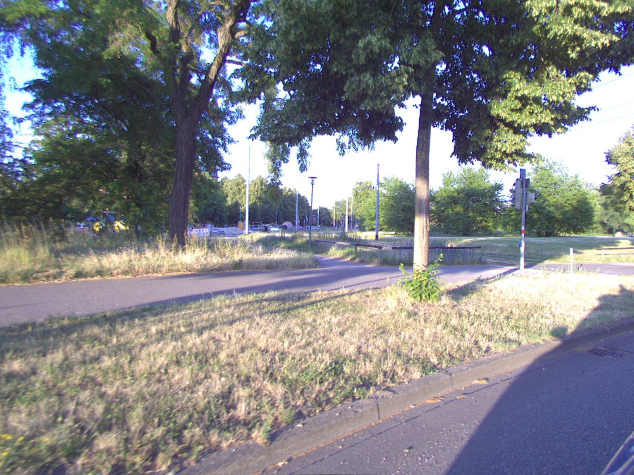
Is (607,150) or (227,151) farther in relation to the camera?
(607,150)

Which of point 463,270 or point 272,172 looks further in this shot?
point 272,172

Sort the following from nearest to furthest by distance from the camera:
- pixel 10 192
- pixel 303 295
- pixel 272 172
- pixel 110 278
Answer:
pixel 303 295
pixel 110 278
pixel 272 172
pixel 10 192

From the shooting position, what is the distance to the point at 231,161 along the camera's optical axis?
23162 mm

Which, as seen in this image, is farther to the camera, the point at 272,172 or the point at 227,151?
the point at 227,151

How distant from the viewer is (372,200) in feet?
188

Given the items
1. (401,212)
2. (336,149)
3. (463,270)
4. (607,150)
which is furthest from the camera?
(401,212)

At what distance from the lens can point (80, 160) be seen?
19.4 metres

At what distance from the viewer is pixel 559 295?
26.6 feet

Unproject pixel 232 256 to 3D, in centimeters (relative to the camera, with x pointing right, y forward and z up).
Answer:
(-274, 1297, -60)

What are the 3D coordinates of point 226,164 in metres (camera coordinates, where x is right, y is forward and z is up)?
(-5.18, 22.72, 4.01)

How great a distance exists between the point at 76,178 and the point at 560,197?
48.2 meters

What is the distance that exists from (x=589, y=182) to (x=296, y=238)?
39691mm

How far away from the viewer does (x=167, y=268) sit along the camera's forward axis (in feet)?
35.8

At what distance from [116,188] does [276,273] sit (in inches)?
517

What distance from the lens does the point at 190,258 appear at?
11.8 meters

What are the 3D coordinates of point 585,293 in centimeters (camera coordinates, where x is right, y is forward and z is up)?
(590, 842, -118)

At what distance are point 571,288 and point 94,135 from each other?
21.3 meters

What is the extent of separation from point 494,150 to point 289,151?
24.4ft

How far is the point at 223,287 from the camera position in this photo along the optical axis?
878 centimetres

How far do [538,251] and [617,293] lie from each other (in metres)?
17.0

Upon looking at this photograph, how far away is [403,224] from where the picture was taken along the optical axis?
53993 millimetres

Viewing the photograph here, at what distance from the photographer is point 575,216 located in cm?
4470
